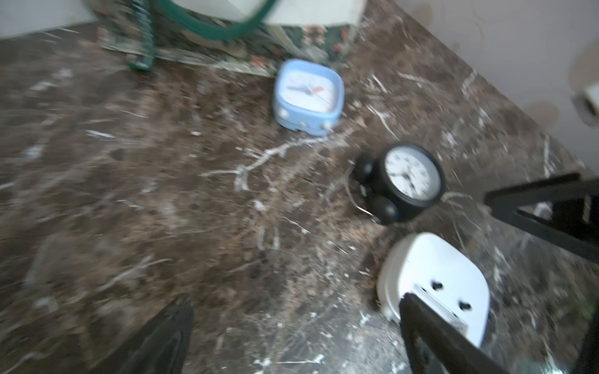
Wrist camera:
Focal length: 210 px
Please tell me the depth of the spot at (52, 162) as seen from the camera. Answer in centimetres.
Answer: Its depth is about 22.3 centimetres.
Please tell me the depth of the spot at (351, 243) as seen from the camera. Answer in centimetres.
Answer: Its depth is about 24.3 centimetres.
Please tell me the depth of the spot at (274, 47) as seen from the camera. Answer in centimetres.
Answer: Its depth is about 27.9 centimetres.
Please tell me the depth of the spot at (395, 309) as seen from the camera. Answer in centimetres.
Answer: Its depth is about 19.5 centimetres.
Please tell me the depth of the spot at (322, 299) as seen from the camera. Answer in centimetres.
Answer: Its depth is about 21.4 centimetres.
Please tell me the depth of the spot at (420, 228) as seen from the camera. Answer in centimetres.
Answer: Its depth is about 26.5 centimetres.
